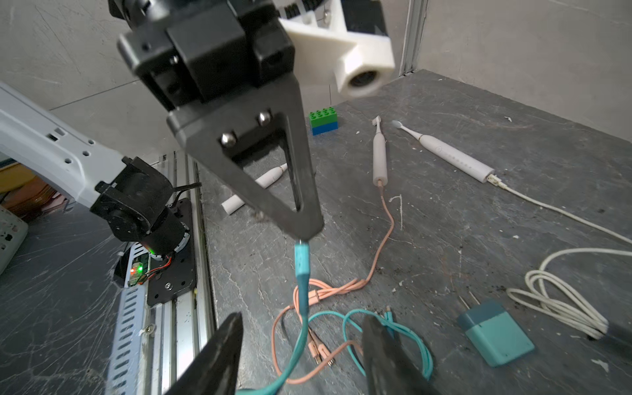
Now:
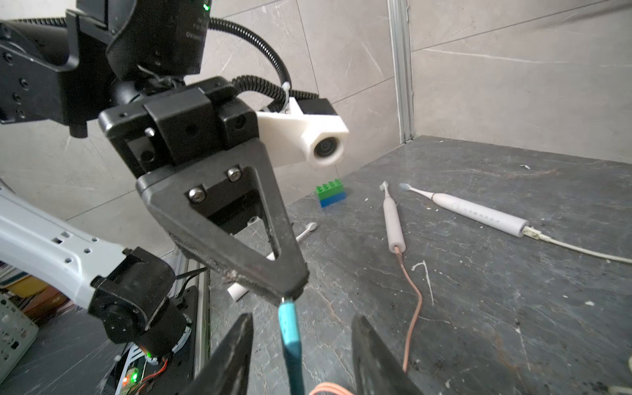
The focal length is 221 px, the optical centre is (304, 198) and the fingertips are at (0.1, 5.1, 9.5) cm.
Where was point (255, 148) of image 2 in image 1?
[288, 88]
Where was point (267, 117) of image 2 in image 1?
[302, 32]
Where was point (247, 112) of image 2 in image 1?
[285, 47]
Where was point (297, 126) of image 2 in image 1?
[335, 46]
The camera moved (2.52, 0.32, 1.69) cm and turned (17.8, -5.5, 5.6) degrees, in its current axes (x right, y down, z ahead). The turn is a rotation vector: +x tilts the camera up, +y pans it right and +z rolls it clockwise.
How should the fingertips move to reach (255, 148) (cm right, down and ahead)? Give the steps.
Match in image 1: (288, 88)
Lens distortion: small
Without the rotation = (288, 88) rotated by (-17.8, 5.5, -5.6) degrees = (303, 165)
Disparity in x = 303 - 255 = 48 px
Pixels from centre = 303 - 304 = -1 px
Depth = (focal length × move right - pixels from centre × move ahead) / disparity = (221 × 2.52 - (-1) × 1.69) / 48 = (556.92 - (-1.69)) / 48 = 558.61 / 48 = 11.6 cm
Right of the camera ≈ -2.6 cm
Down from the camera ≈ -2.4 cm
Offset = (right, down, depth) - fingertips = (-2.6, -2.4, 11.6) - (0.1, 5.1, 9.5) = (-2.7, -7.5, 2.1) cm
If I closed now, would that point be between the fingertips? no
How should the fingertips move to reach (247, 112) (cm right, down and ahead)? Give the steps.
Match in image 1: (285, 47)
Lens distortion: small
Without the rotation = (285, 47) rotated by (-17.8, 5.5, -5.6) degrees = (298, 134)
Disparity in x = 298 - 247 = 51 px
Pixels from centre = 298 - 304 = -6 px
Depth = (focal length × move right - pixels from centre × move ahead) / disparity = (221 × 2.52 - (-6) × 1.69) / 51 = (556.92 - (-10.14)) / 51 = 567.06 / 51 = 11.1 cm
Right of the camera ≈ -2.9 cm
Down from the camera ≈ -4.0 cm
Offset = (right, down, depth) - fingertips = (-2.9, -4.0, 11.1) - (0.1, 5.1, 9.5) = (-3.0, -9.1, 1.6) cm
If I closed now, would that point be between the fingertips? no
